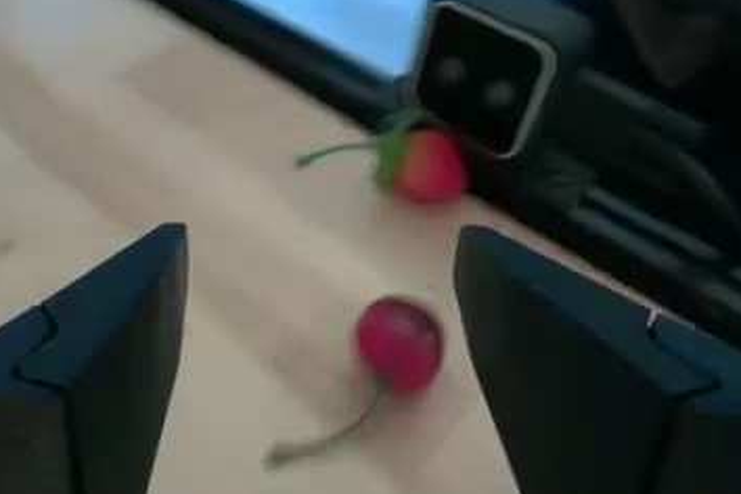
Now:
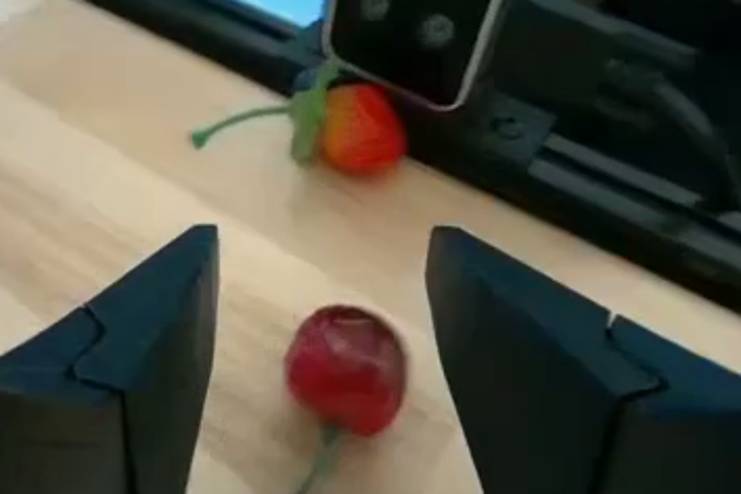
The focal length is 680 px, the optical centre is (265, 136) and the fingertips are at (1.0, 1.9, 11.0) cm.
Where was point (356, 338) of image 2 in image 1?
[406, 320]
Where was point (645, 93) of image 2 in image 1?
[666, 157]
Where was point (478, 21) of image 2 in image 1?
[530, 90]
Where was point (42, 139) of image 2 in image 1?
[180, 149]
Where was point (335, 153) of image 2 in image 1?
[409, 184]
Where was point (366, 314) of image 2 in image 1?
[416, 304]
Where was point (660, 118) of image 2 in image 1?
[678, 178]
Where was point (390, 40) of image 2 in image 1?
[463, 97]
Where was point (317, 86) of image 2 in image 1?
[398, 128]
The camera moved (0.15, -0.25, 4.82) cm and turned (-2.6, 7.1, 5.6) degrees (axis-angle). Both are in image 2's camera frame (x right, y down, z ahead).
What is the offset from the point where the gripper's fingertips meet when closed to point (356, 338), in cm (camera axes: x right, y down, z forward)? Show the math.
Same point in image 1: (406, 320)
Lens distortion: small
With the camera's turn undone = (406, 320) rotated by (2.6, -7.1, -5.6) degrees = (334, 274)
Parallax in y = 274 - 338 = -64 px
Pixels from centre = 274 - 136 = 138 px
Depth = (focal length * move down - pixels from centre * move ahead) / parallax = (680 * (-0.25) - 138 * 4.82) / (-64) = (-170 - 665.16) / (-64) = -835.16 / (-64) = 13.0 cm
Right of the camera = (x - centre x) * depth / focal length = (356 - 265) * 13.0 / 680 = 1.7 cm
Down from the camera = (y - centre y) * depth / focal length = (338 - 136) * 13.0 / 680 = 3.9 cm
From the fingertips = (right, down, depth) - fingertips = (1.7, 3.9, 13.0) - (1.0, 1.9, 11.0) = (0.7, 2.0, 2.0) cm
Is that point where the fingertips would close? no
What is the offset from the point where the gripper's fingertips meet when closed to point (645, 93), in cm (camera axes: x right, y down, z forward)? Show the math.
Same point in image 1: (666, 157)
Lens distortion: small
With the camera's turn undone = (666, 157) rotated by (2.6, -7.1, -5.6) degrees = (559, 93)
Parallax in x = 559 - 645 = -86 px
Pixels from centre = 559 - 265 = 294 px
Depth = (focal length * move right - pixels from centre * move ahead) / parallax = (680 * 0.15 - 294 * 4.82) / (-86) = (102 - 1417.08) / (-86) = -1315.08 / (-86) = 15.3 cm
Right of the camera = (x - centre x) * depth / focal length = (645 - 265) * 15.3 / 680 = 8.6 cm
Down from the camera = (y - centre y) * depth / focal length = (93 - 136) * 15.3 / 680 = -1.0 cm
From the fingertips = (right, down, depth) - fingertips = (8.6, -1.0, 15.3) - (1.0, 1.9, 11.0) = (7.6, -2.9, 4.3) cm
Is that point where the fingertips would close? no
